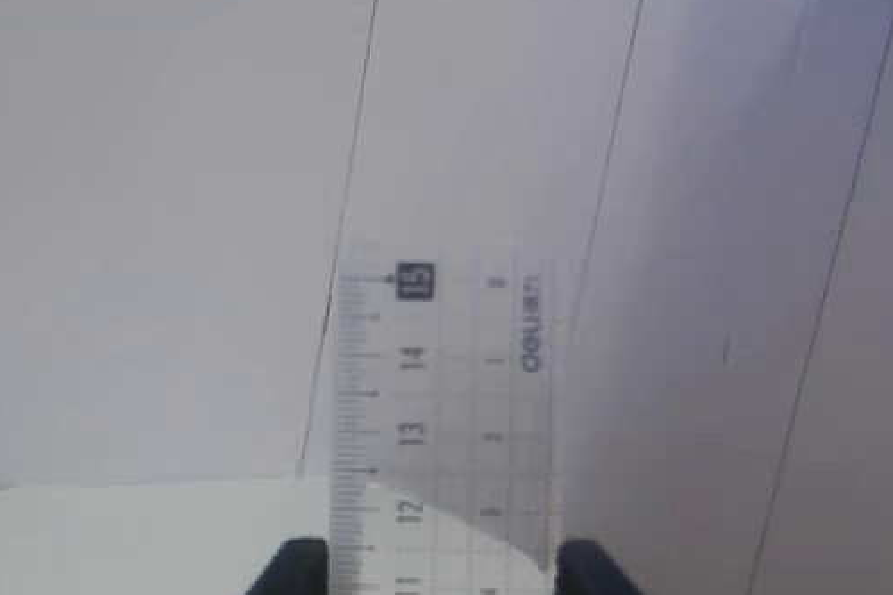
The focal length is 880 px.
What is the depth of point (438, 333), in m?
0.12
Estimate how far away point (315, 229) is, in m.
0.91
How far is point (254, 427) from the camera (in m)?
0.92
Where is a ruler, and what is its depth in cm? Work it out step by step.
Pixel: (445, 536)
Edge pixels: (331, 536), (556, 542)
Apparent size = sqrt((556 - 331)**2 + (542 - 536)**2) = 225 px
True size ~ 3.0 cm
Distance = focal length * true size / apparent size = 880 * 3.0 / 225 = 11.7 cm
